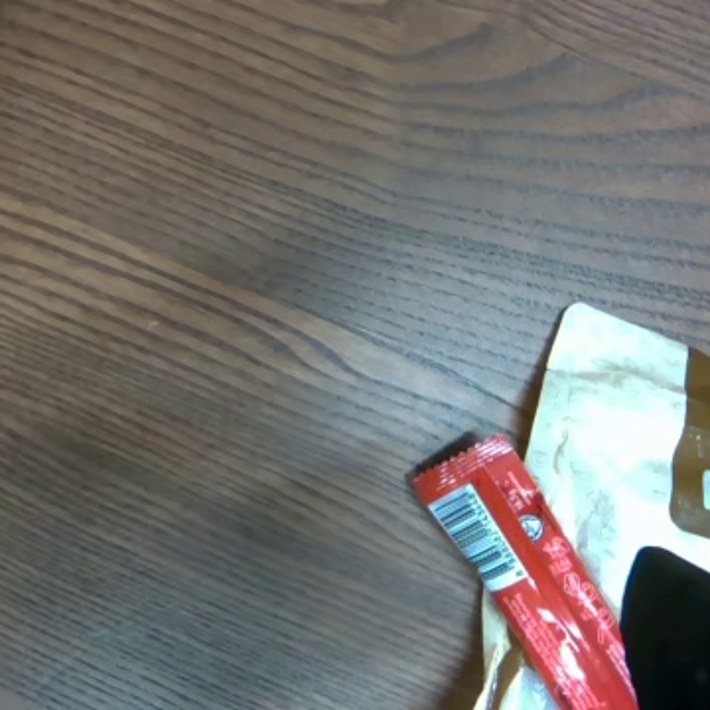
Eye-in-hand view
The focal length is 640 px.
The forward offset of the red stick packet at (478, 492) from the gripper's fingertips along the gripper's pointing direction is 3.8 inches.
Relative to the jaws, the side-to-side position of the red stick packet is 2.6 inches right.
